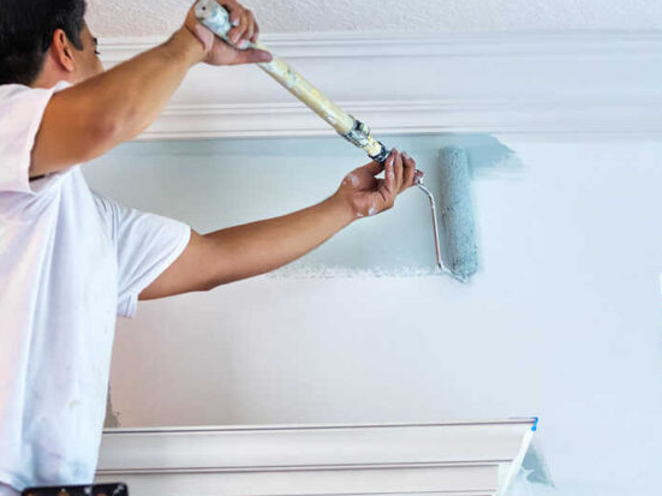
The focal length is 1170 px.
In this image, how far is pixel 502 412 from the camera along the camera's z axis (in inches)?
84.5

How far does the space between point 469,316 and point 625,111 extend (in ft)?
1.68

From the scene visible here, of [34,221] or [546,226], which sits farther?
[546,226]

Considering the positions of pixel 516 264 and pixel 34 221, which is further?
pixel 516 264

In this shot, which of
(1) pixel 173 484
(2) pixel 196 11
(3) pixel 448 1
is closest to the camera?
(2) pixel 196 11

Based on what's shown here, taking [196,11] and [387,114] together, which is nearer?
[196,11]

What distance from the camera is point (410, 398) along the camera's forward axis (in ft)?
7.06

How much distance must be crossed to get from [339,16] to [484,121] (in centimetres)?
37

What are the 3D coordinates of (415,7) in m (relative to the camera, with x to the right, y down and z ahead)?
(0.15, -0.43, 2.12)

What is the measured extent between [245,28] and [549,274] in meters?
0.99

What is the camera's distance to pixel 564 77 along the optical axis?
2.28 metres

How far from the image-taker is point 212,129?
227 cm

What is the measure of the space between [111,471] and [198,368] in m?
0.47

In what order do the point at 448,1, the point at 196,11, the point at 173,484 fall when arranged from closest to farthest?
the point at 196,11, the point at 173,484, the point at 448,1

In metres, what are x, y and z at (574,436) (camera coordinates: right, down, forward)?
(0.45, 0.34, 2.15)

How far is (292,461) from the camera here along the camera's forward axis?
1.70 metres

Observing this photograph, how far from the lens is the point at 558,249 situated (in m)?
2.24

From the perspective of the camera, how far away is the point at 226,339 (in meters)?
2.17

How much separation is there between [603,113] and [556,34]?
182 millimetres

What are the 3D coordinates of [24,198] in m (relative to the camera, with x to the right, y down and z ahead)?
(-0.37, -0.06, 1.40)

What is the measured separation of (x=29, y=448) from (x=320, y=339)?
33.3 inches

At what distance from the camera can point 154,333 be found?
7.12 feet

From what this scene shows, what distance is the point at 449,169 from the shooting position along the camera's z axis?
2.25 metres
